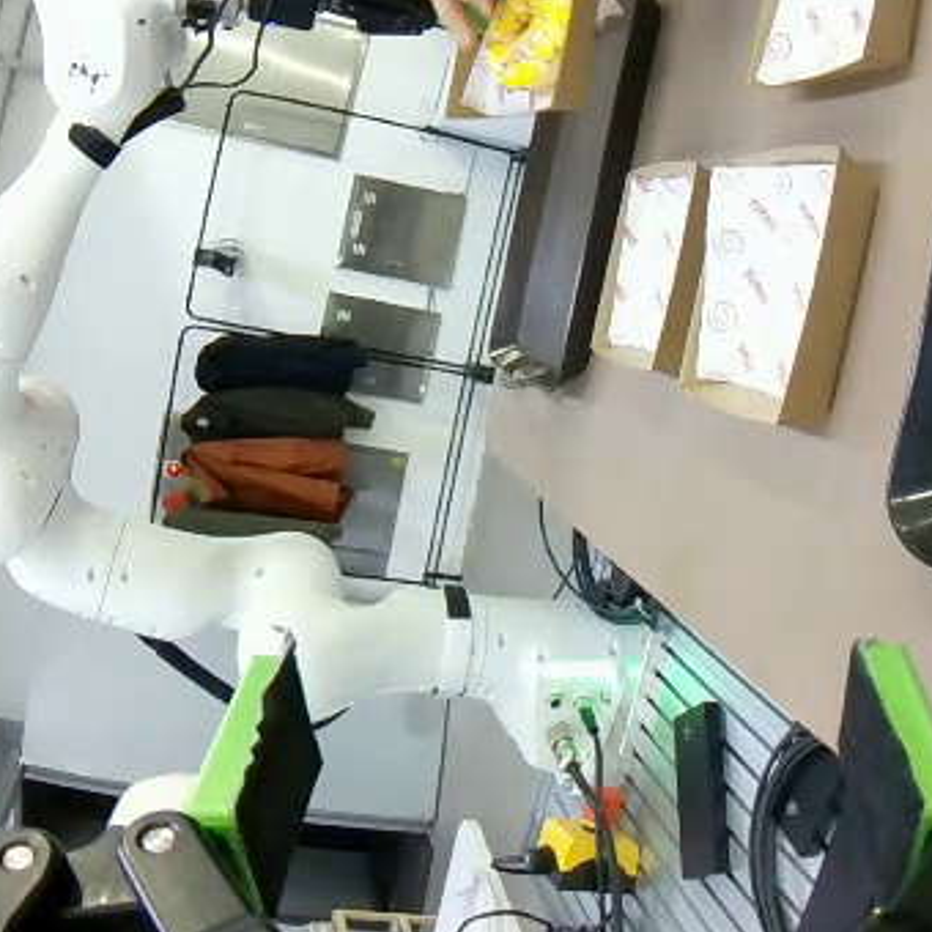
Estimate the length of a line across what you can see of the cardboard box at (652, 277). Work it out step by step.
Physical size ~ 15.0 cm
Edge pixels: (634, 365), (676, 164)
Size in pixels = sqrt((676 - 634)**2 + (365 - 164)**2) = 205 px
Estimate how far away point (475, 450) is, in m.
4.399
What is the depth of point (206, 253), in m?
3.949
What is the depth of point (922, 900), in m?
0.082
